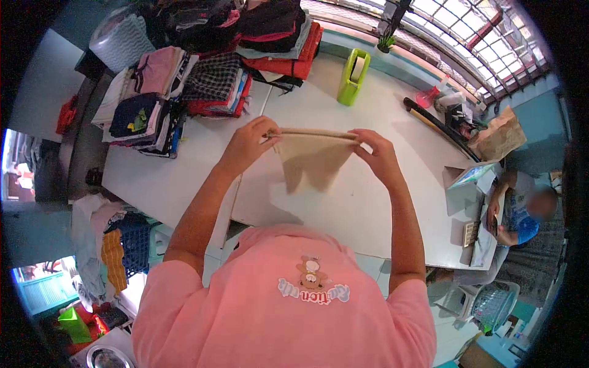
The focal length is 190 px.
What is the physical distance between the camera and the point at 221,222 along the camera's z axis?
56.7 cm

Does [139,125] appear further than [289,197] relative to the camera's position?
No

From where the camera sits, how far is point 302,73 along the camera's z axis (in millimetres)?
477

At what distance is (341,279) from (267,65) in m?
0.552

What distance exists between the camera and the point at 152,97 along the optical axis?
371 mm

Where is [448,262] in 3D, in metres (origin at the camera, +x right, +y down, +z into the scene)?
(0.665, 0.320, 0.519)

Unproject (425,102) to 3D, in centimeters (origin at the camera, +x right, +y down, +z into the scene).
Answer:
(54.5, -33.4, 54.8)

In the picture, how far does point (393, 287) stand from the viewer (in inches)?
12.32

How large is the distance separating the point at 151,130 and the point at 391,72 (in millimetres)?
839

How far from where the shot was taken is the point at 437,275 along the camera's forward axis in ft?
2.708

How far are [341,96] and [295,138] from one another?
1.034ft

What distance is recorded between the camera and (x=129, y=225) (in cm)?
61.9

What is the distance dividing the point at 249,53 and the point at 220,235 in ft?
1.856

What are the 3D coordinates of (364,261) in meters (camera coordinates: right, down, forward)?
(0.353, 0.355, 0.777)

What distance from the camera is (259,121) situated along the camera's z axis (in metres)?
0.308

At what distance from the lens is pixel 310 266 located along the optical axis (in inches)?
10.50

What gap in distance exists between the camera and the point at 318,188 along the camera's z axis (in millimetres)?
534

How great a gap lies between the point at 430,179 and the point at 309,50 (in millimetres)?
604

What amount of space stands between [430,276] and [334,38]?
1431 mm
